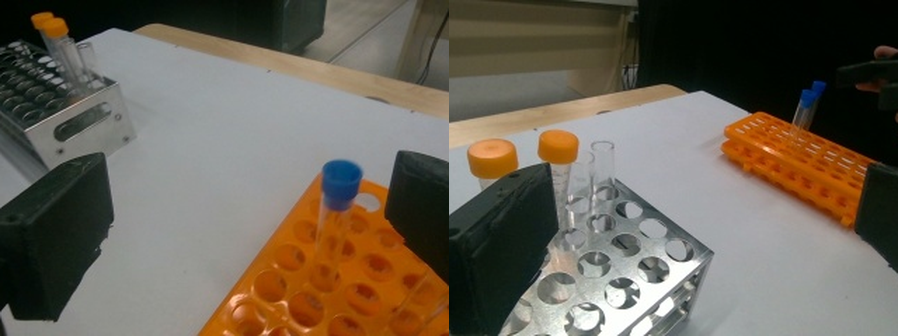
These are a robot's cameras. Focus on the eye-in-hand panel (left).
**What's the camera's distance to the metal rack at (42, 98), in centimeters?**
31.0

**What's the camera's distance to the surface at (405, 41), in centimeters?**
134.6

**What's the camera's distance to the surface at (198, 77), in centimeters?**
46.1

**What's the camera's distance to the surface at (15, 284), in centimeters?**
6.2

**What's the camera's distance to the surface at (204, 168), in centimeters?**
31.9

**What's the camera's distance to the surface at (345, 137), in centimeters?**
33.3

